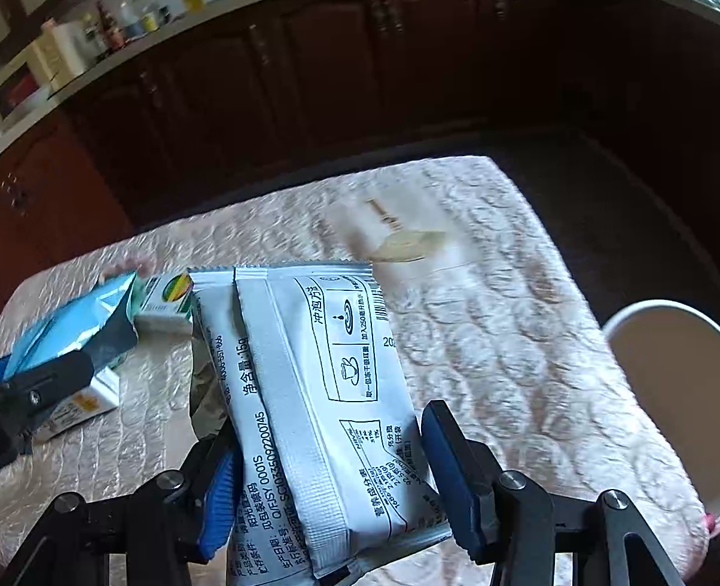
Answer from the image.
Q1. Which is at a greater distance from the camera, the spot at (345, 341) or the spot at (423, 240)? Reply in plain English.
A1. It would be the spot at (423, 240).

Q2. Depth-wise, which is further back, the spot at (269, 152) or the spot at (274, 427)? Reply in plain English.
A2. The farther one is the spot at (269, 152).

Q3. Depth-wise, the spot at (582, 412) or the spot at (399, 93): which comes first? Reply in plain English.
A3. Closer: the spot at (582, 412)

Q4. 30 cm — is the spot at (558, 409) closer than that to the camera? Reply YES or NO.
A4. YES.

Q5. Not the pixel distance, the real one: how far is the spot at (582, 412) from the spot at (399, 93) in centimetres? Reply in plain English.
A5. ~129.5 cm

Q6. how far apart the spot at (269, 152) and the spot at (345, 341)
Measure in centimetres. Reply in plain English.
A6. Around 133.2 cm.

